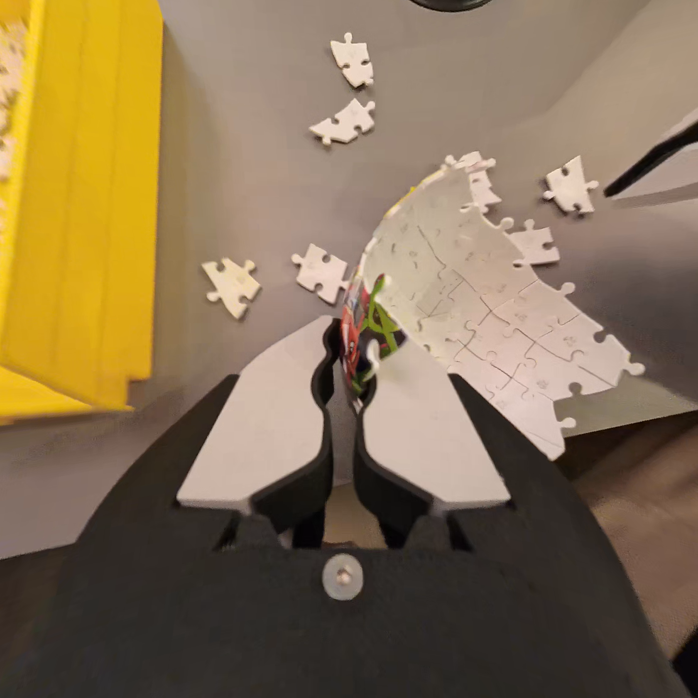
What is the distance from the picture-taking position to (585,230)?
213 mm

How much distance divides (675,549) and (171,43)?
44.9cm

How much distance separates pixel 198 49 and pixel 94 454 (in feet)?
0.927

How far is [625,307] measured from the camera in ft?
0.669

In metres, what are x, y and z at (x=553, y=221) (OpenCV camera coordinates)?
(0.132, -0.082, 0.214)

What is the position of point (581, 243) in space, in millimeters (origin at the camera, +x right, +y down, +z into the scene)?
(147, -67, 212)

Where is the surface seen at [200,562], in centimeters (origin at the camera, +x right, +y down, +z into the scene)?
(-2.2, 3.2, 5.1)

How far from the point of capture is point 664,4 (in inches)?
9.66

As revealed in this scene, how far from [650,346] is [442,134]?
0.610ft

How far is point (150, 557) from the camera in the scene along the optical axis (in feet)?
0.180

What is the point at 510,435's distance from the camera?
0.252 ft

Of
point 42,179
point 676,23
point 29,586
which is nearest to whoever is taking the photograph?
point 42,179

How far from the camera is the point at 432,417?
0.265 ft

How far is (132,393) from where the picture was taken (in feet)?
0.640

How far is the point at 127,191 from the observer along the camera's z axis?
0.178m

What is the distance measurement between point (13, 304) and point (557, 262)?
261 mm

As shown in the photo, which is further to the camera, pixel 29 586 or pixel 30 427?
pixel 29 586

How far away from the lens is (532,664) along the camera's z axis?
42 mm

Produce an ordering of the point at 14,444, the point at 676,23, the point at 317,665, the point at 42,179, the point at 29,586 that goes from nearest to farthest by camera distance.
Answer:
the point at 317,665
the point at 42,179
the point at 14,444
the point at 676,23
the point at 29,586

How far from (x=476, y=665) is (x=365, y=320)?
0.071 meters

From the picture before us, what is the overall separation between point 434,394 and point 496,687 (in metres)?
0.056

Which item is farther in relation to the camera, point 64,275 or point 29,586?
point 29,586

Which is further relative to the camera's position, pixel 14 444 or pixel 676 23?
pixel 676 23
